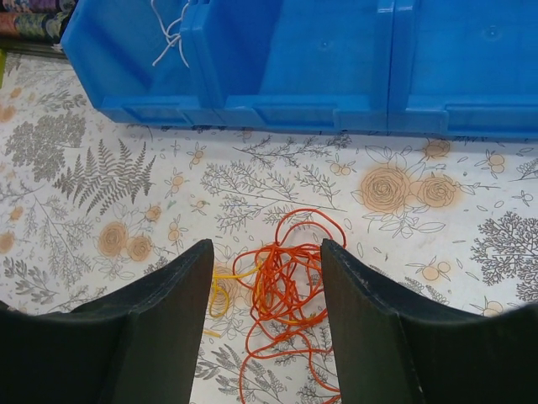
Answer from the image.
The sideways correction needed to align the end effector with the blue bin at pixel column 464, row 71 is one hundred seventy-four millimetres right.
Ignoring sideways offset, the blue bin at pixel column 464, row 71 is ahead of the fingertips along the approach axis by one hundred ninety-seven millimetres.
